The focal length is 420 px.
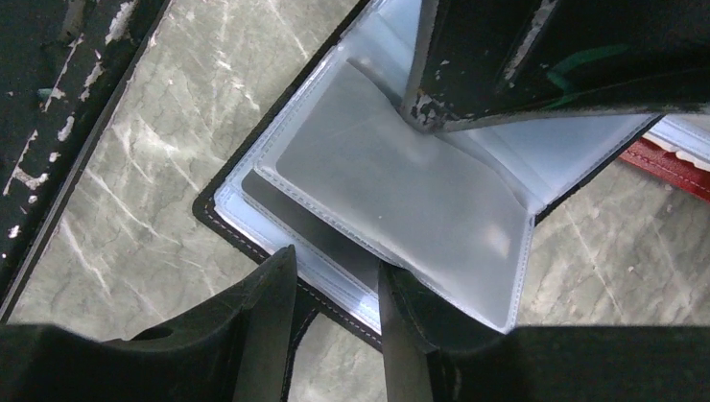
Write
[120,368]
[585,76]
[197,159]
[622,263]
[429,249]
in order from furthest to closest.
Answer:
1. [622,263]
2. [197,159]
3. [429,249]
4. [585,76]
5. [120,368]

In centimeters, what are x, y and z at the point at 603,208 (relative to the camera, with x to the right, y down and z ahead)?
(10.0, 0.3, 16.8)

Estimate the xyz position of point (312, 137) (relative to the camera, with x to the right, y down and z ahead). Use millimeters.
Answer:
(-12, -18, 117)

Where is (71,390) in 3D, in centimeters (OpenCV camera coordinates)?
(-2.4, 1.6, 3.5)

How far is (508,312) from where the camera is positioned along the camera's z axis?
0.130 meters

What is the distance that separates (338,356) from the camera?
17.3 centimetres

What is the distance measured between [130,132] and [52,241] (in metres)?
0.051

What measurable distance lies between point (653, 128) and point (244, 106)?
0.148 metres

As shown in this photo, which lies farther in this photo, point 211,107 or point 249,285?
point 211,107

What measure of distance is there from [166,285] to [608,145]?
0.550ft

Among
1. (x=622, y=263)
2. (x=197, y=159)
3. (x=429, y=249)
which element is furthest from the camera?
(x=622, y=263)

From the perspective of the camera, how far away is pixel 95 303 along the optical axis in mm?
156

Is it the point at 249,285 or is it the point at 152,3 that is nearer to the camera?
the point at 249,285

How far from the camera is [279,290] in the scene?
113 millimetres

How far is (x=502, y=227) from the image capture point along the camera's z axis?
140 mm

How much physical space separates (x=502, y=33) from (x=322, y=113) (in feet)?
0.171

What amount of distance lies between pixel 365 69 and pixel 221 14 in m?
0.051

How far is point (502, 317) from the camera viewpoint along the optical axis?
5.08 inches

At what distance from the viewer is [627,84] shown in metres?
0.087

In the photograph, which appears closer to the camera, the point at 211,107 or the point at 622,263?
the point at 211,107

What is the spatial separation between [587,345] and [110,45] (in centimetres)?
15.5

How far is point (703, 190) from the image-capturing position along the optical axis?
165mm

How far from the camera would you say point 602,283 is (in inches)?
6.97
